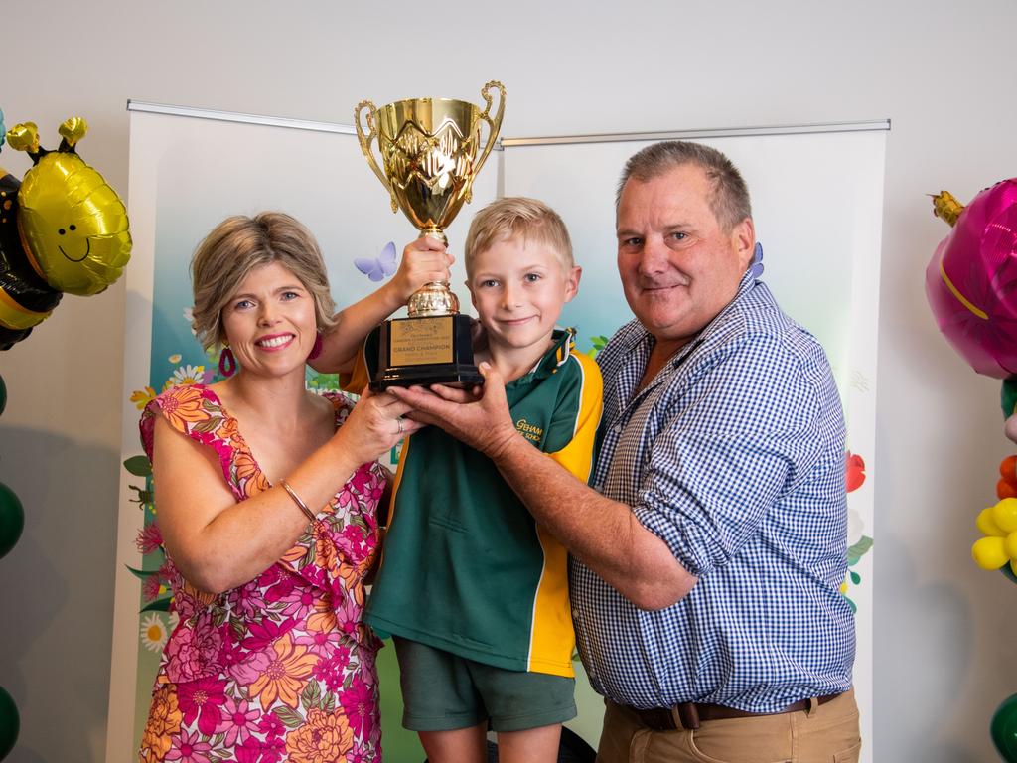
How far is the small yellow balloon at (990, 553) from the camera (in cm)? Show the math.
Edge pixels: (972, 553), (1007, 553)
Physical span ≈ 9.7 cm
Apparent span = 1007 - 972 = 35 px
Focal length ≈ 980 px
Depth = focal length × physical span / apparent span = 980 × 9.7 / 35 = 271.6 cm
